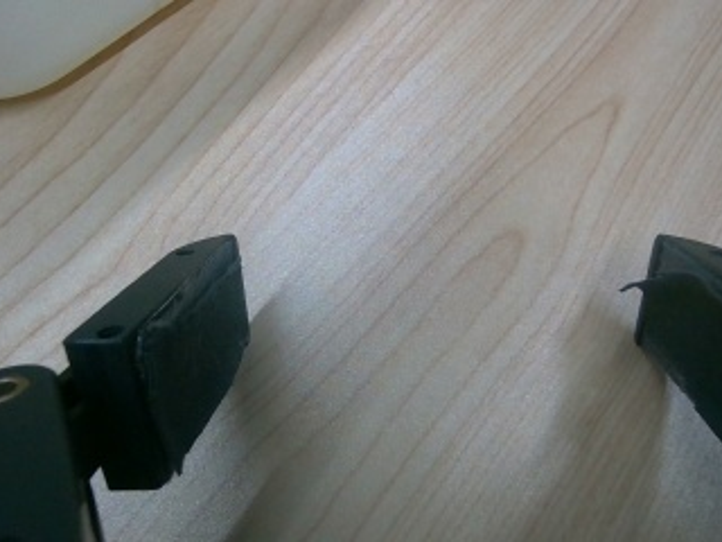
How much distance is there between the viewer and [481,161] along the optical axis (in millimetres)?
117

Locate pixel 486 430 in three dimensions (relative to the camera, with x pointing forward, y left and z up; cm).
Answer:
(9.2, -2.4, -3.0)

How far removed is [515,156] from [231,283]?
0.073m

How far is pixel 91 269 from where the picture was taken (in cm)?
11.3

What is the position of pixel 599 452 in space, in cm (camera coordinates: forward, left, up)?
(8.8, -4.5, -3.4)

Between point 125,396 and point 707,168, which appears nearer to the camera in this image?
point 125,396

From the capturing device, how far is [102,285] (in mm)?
111

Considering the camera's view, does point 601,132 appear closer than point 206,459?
No

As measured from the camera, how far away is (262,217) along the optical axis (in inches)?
4.54

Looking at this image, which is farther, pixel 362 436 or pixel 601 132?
pixel 601 132

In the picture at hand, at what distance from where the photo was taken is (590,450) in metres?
0.089

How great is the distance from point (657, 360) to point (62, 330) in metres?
0.120

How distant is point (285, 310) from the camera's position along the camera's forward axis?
10.6 centimetres

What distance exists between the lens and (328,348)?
3.99 inches

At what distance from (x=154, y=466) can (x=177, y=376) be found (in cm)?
1.2

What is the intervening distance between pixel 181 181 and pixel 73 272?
0.031 metres

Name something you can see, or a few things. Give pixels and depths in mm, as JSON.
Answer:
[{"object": "tray", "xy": [30, 44], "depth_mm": 128}]

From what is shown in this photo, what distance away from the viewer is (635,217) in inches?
4.23
